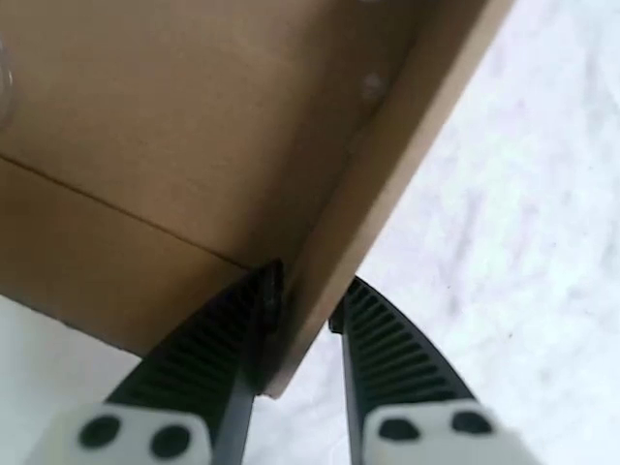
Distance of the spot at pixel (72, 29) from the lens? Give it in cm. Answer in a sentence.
The spot at pixel (72, 29) appears at a camera distance of 13.2 centimeters.

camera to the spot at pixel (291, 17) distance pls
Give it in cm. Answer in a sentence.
The camera is separated from the spot at pixel (291, 17) by 12.5 centimeters.

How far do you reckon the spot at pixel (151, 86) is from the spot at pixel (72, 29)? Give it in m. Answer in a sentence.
From the spot at pixel (151, 86) to the spot at pixel (72, 29) it is 0.029 meters.

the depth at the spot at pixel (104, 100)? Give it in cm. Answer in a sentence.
The estimated depth of the spot at pixel (104, 100) from the camera is 13.6 centimeters.

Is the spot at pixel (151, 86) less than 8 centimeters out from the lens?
No.

